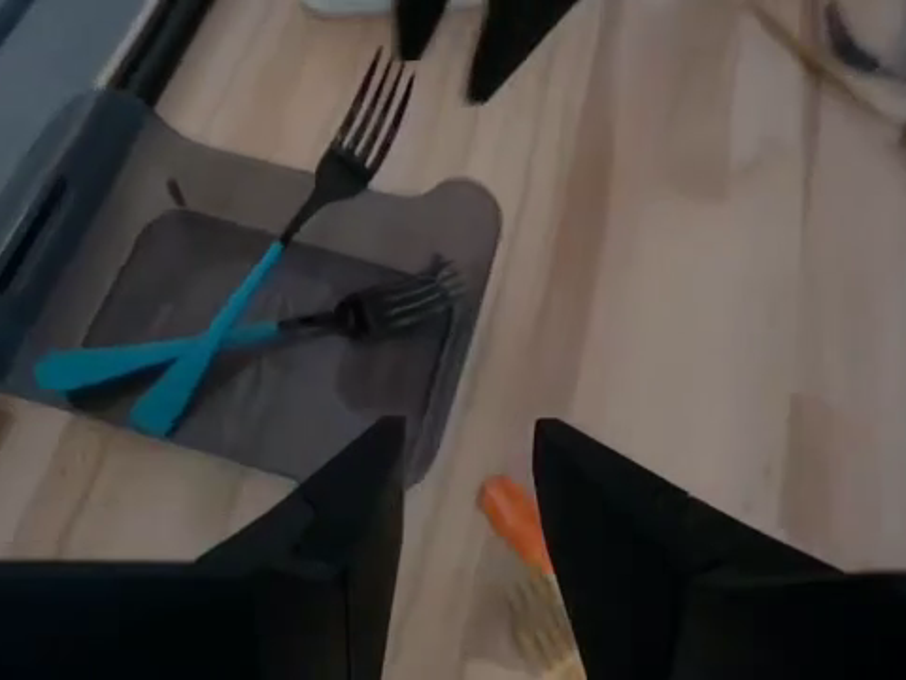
The gripper's remaining advance to be level with the blue handle at pixel (159,408) is 16.0 cm.
The TCP must translate sideways to align with the blue handle at pixel (159,408), by 13.4 cm to the left.
